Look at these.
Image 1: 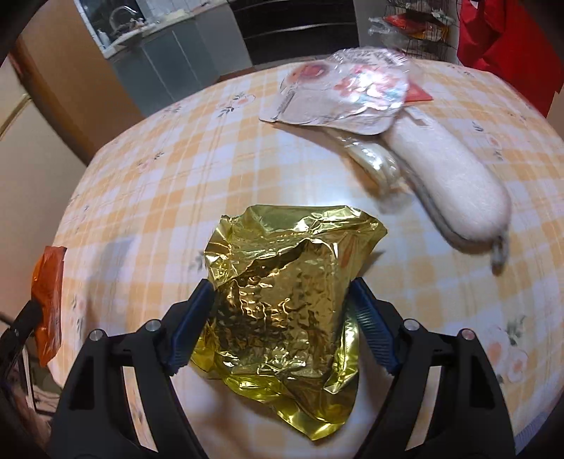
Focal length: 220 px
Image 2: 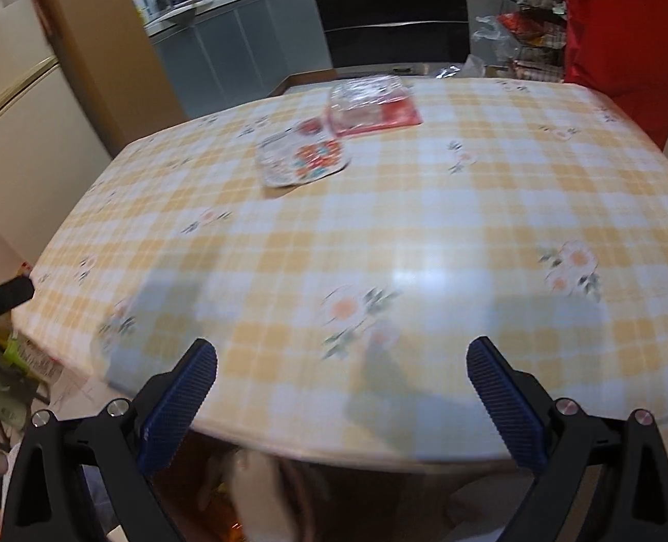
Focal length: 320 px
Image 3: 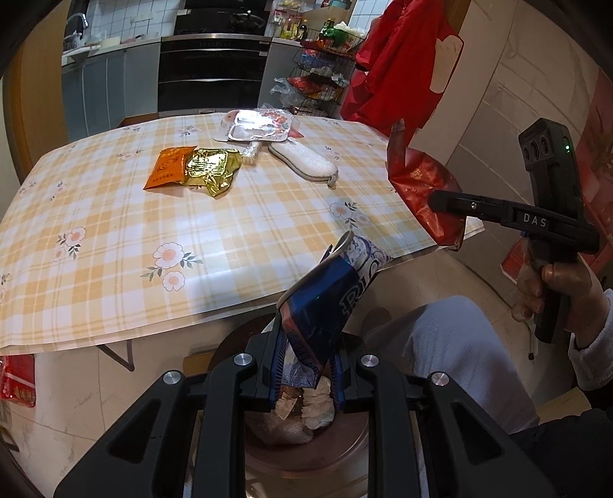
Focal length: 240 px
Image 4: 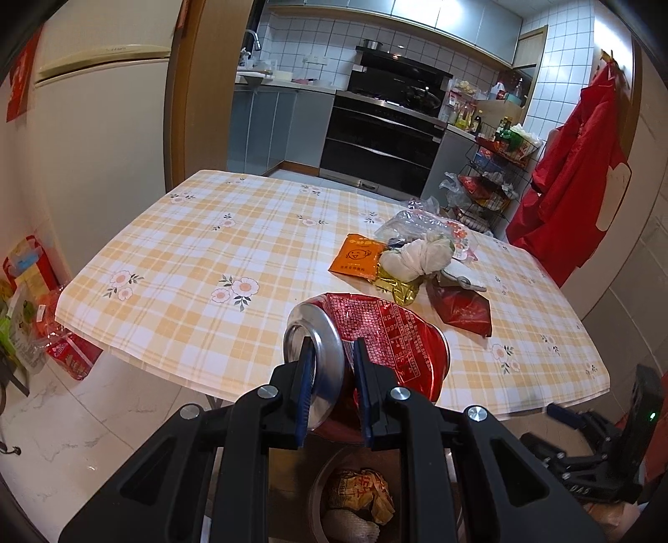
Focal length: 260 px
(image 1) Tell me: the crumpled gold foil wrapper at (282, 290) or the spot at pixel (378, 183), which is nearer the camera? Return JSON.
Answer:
{"result": "crumpled gold foil wrapper at (282, 290)"}
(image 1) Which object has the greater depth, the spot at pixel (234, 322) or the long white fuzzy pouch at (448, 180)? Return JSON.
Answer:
{"result": "long white fuzzy pouch at (448, 180)"}
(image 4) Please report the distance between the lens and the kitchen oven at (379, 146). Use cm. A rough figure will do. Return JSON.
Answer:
{"result_cm": 185}
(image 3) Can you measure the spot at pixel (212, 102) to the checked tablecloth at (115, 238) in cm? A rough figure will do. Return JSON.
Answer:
{"result_cm": 197}
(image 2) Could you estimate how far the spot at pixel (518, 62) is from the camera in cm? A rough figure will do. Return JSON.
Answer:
{"result_cm": 97}
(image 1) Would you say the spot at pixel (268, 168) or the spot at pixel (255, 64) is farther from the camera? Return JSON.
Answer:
{"result": "spot at pixel (255, 64)"}
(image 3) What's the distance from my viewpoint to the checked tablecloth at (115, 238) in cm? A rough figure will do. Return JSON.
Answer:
{"result_cm": 24}
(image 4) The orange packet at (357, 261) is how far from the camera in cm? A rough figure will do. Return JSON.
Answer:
{"result_cm": 42}
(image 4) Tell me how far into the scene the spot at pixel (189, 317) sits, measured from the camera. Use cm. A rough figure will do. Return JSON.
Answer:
{"result_cm": 29}
